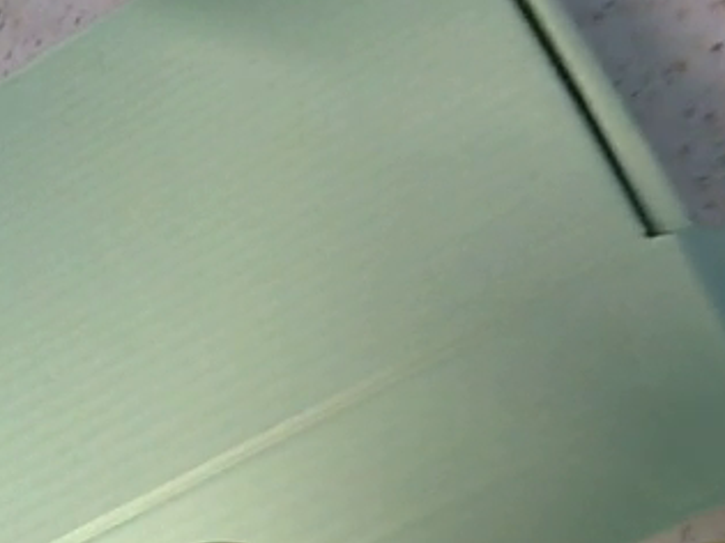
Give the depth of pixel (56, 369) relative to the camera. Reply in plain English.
Pixel (56, 369) has a depth from the camera of 17.4 cm.
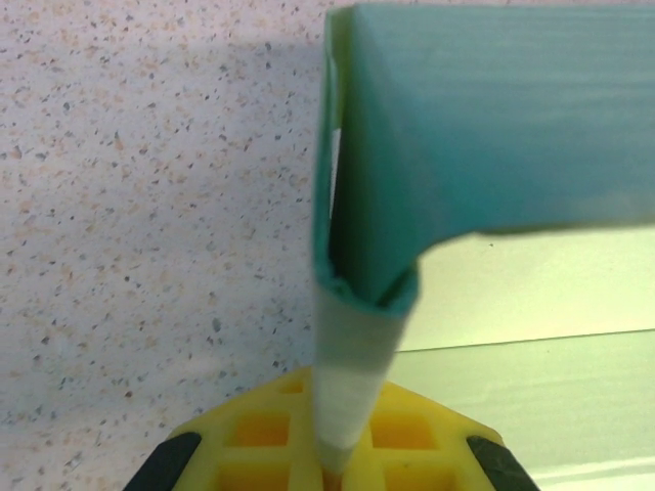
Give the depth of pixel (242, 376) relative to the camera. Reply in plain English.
Pixel (242, 376) has a depth from the camera of 16.2 cm.
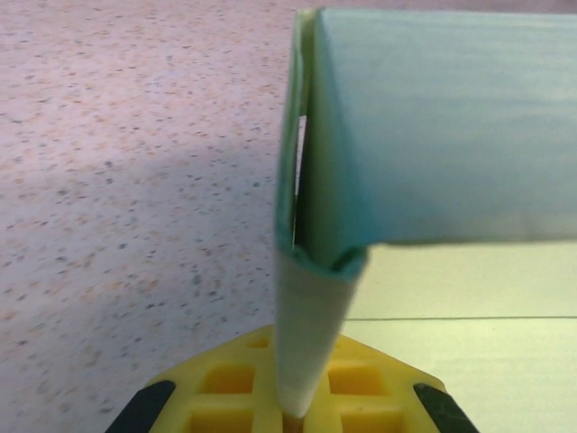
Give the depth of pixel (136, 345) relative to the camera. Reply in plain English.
Pixel (136, 345) has a depth from the camera of 14.0 cm.
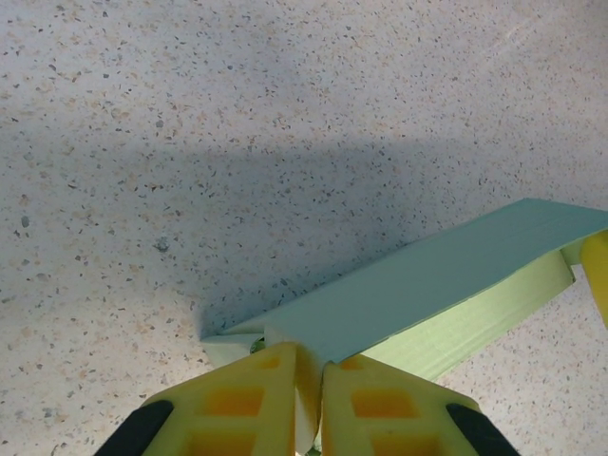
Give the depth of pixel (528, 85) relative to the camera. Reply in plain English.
Pixel (528, 85) has a depth from the camera of 37.1 cm.
